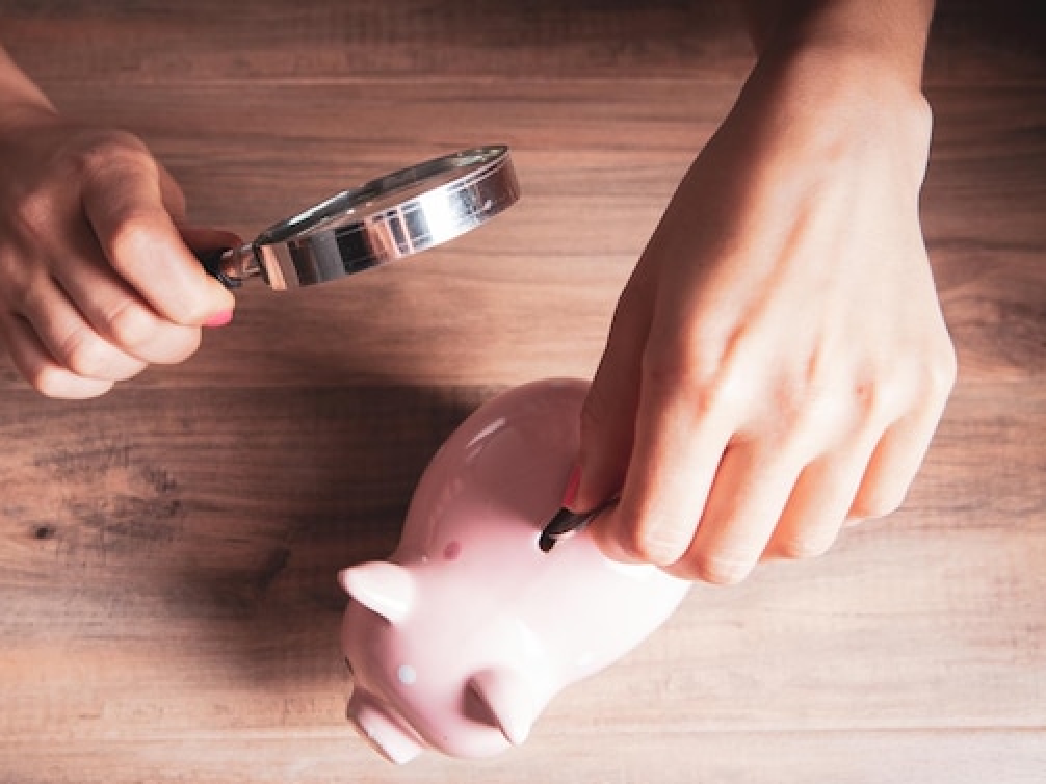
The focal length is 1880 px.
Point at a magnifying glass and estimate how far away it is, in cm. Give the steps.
Location: (375, 221)
Edge pixels: (213, 275), (512, 171)
Size in pixels = sqrt((512 - 213)^2 + (275 - 171)^2) = 317 px
Physical size: about 8.9 cm
Depth = focal length * physical size / size in pixels = 1880 * 8.9 / 317 = 52.8 cm
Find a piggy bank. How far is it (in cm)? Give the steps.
Location: (489, 591)
Edge pixels: (402, 762), (585, 383)
Size in pixels = sqrt((585 - 402)^2 + (762 - 383)^2) = 421 px
Physical size: about 12.9 cm
Depth = focal length * physical size / size in pixels = 1880 * 12.9 / 421 = 57.6 cm
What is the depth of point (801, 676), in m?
0.650
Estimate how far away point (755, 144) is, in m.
0.522
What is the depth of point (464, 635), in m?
0.574
